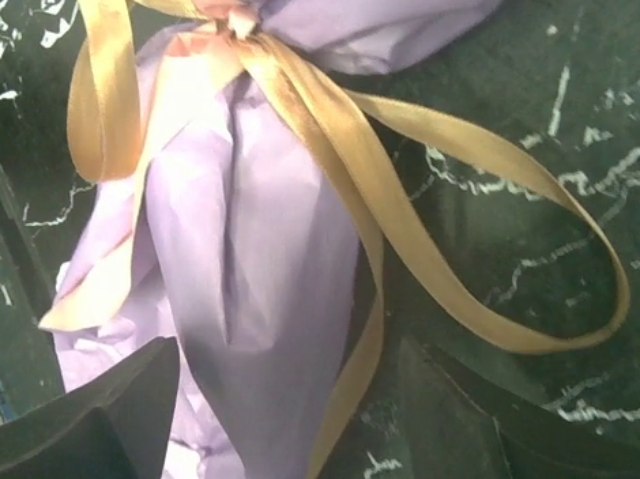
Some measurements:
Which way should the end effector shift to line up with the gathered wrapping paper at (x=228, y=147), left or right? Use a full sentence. The side of the gripper that the gathered wrapping paper is on is the left.
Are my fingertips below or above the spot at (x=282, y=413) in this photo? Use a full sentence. In the photo, the fingertips are above the spot at (x=282, y=413).
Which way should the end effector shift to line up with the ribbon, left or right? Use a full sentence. The side of the gripper that the ribbon is on is the left.
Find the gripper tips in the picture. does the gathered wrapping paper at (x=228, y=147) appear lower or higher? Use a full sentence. In the picture, the gathered wrapping paper at (x=228, y=147) appears higher than the gripper tips.
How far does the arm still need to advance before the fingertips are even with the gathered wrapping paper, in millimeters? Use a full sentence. For the fingertips to be even with the gathered wrapping paper, the arm must advance 35 mm.
